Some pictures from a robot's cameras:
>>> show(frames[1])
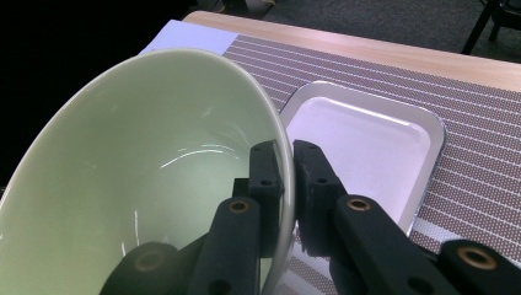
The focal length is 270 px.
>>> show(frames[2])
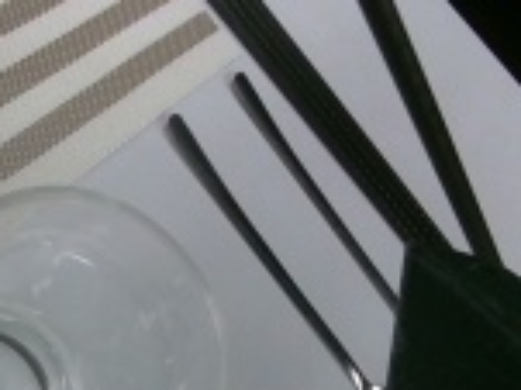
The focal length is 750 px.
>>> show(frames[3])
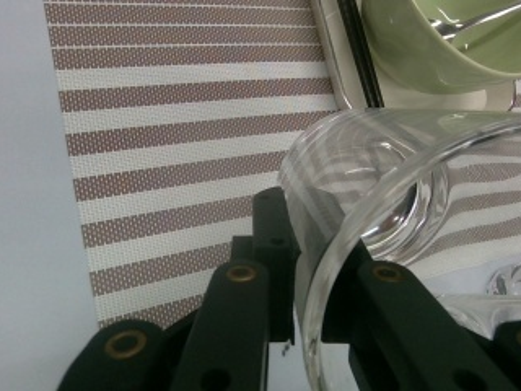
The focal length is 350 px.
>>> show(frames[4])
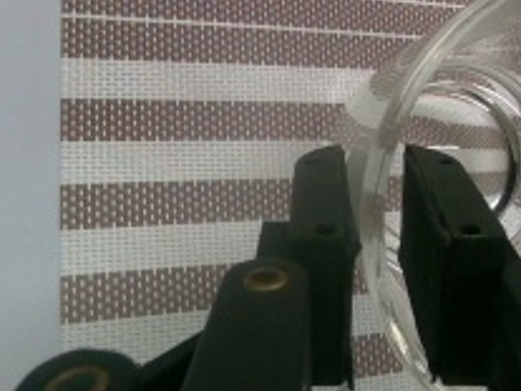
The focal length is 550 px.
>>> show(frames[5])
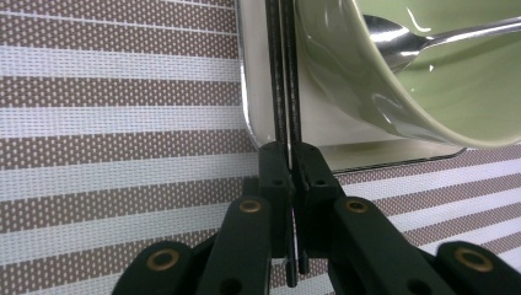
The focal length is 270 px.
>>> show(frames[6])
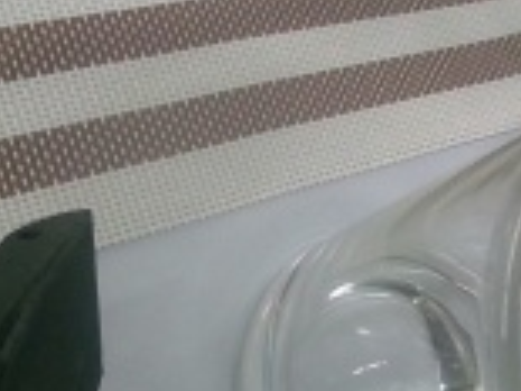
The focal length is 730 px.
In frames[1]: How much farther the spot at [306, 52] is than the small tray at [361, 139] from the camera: 84 mm.
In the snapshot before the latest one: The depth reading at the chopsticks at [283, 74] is 97 mm.
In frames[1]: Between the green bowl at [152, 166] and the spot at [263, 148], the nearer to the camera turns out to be the spot at [263, 148].
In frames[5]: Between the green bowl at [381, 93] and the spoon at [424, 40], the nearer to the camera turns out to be the green bowl.
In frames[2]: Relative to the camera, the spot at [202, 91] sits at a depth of 326 mm.
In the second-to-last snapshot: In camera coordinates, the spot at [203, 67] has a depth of 122 mm.
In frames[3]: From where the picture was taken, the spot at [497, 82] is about 191 mm away.
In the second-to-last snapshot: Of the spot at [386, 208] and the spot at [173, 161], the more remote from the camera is the spot at [386, 208].
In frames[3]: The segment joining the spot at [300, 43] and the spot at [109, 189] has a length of 148 mm.
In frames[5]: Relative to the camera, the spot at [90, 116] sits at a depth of 105 mm.
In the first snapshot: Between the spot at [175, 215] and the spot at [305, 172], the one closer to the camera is the spot at [305, 172].
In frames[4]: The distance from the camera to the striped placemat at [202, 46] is 156 mm.
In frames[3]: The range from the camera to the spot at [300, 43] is 226 mm.
